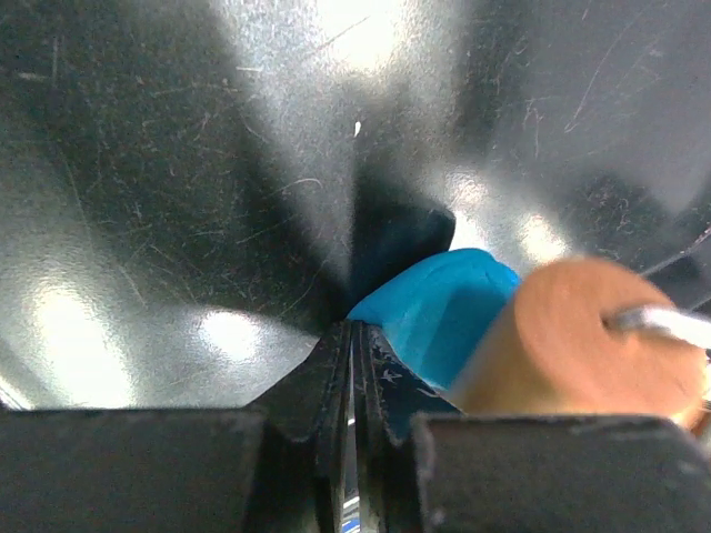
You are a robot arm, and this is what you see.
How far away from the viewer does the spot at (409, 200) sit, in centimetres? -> 12.8 centimeters.
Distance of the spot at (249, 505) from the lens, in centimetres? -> 3.5 centimeters.
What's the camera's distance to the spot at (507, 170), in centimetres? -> 14.0 centimeters.
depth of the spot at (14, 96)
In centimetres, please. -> 7.2 centimeters.
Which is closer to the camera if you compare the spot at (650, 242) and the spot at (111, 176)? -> The spot at (111, 176).
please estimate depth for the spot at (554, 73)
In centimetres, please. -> 12.4 centimeters.
